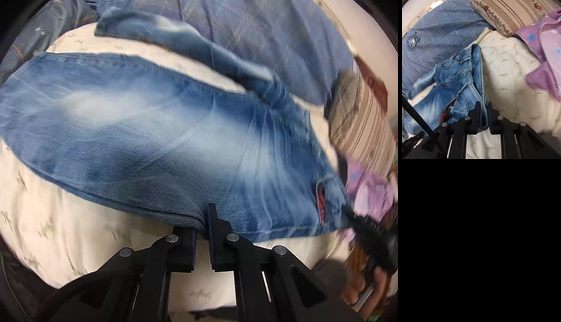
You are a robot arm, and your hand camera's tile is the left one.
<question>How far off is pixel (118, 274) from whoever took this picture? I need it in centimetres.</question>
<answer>about 5.0 centimeters</answer>
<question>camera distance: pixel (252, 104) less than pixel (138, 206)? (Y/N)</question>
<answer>N</answer>
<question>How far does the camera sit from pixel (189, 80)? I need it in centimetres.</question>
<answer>about 19.5 centimeters</answer>
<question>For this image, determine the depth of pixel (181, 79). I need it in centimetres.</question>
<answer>about 19.1 centimeters</answer>
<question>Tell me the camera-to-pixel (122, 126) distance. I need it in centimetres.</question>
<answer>about 12.8 centimeters</answer>
